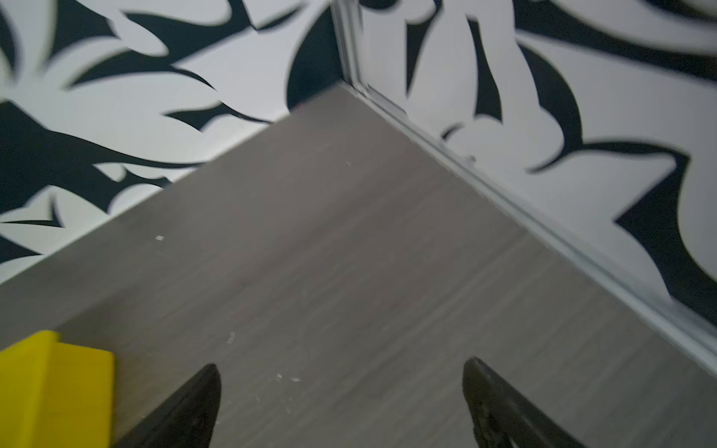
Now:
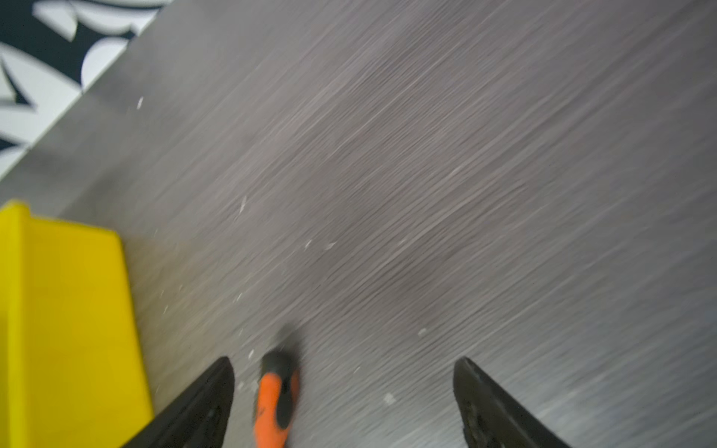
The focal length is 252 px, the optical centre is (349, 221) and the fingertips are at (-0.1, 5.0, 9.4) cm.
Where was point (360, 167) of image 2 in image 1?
[325, 316]
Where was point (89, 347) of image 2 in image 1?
out of view
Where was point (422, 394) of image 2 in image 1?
out of view
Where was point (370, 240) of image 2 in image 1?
[326, 377]
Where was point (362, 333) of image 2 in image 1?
out of view
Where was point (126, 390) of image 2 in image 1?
out of view
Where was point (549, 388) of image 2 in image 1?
out of view
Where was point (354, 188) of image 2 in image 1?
[319, 333]
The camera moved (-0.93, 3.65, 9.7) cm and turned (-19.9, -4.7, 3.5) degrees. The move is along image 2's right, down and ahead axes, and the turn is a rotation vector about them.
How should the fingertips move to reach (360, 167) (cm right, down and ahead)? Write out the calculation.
Same point in image 1: (325, 316)
Lens distortion: small, but non-square pixels can throw off triangulation
Estimated depth ≈ 18.8 cm
Right of the camera ≈ 0.9 cm
Down from the camera ≈ -3.8 cm
Offset = (right, down, depth) − fingertips = (0.9, -3.8, 18.8) − (-0.1, 5.0, 9.4) = (1.0, -8.8, 9.4) cm
Between the fingers? no
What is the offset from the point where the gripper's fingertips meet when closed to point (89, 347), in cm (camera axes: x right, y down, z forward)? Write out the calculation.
Same point in image 1: out of view, so can't triangulate
Estimated depth ≈ 18.0 cm
Right of the camera ≈ -18.6 cm
Down from the camera ≈ 8.5 cm
Offset = (right, down, depth) − fingertips = (-18.6, 8.5, 18.0) − (-0.1, 5.0, 9.4) = (-18.5, 3.5, 8.6) cm
Between the fingers? no
